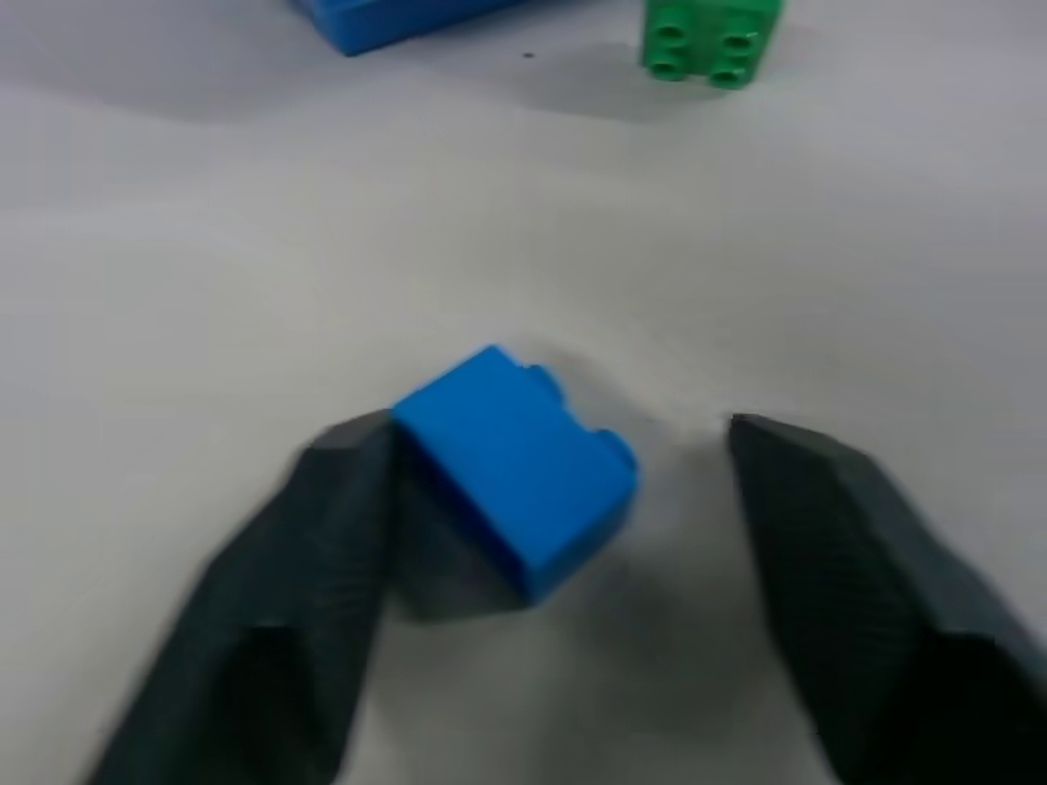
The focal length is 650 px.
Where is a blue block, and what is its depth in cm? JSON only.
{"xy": [543, 486], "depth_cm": 8.8}
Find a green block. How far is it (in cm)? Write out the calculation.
Location: (714, 40)
Endpoints: (643, 44), (768, 44)
Size in the image = 768 - 643 = 125 px
True size: about 3.1 cm
Depth = focal length * true size / size in the image = 650 * 3.1 / 125 = 16.1 cm
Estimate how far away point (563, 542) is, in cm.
8.3
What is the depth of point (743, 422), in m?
0.102
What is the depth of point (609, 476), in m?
0.089
